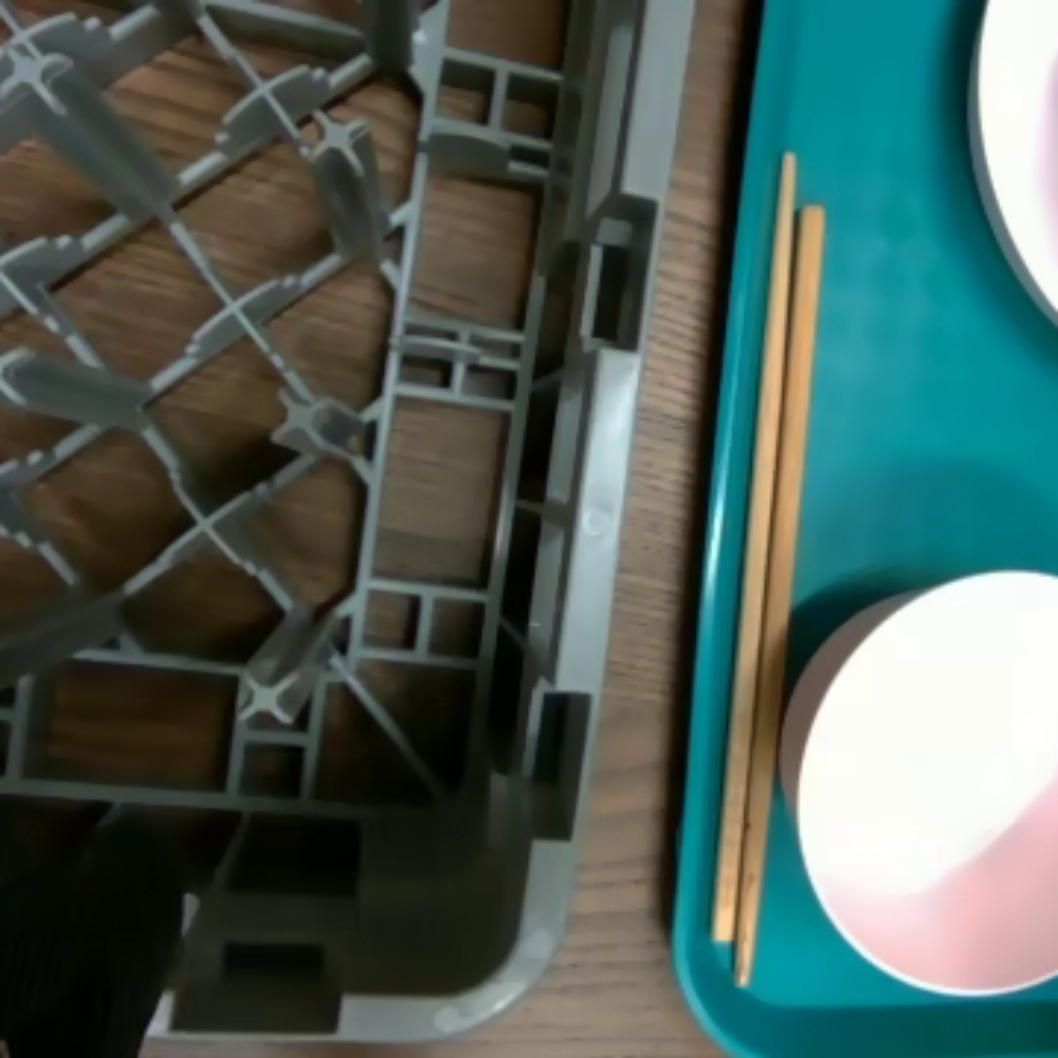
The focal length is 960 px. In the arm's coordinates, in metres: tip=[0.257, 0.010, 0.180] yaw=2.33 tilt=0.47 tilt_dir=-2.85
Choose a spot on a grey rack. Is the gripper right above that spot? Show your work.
Grey rack: pixel (595, 589)
Where the gripper would land: (517, 667)
Offset right in the picture ≈ 0.013 m
Offset up in the picture ≈ 0.019 m
Picture right, in the arm's axes = (cos(yaw), sin(yaw)) = (cos(2.33), sin(2.33)) = (-0.688, 0.725)
Picture up, in the arm's axes = (-sin(yaw), cos(yaw)) = (-0.725, -0.688)
Move = offset right × picture right + offset up × picture up = 0.013 × (-0.688, 0.725) + 0.019 × (-0.725, -0.688) = (-0.023, -0.004) m
Target = tip + move = (0.257, 0.010) + (-0.023, -0.004) = (0.234, 0.006) m
Length of the move = √((-0.023)² + (-0.004)²) = 0.023 m
Lined up (within 0.02 m)? 0.023 ≥ 0.02, so no
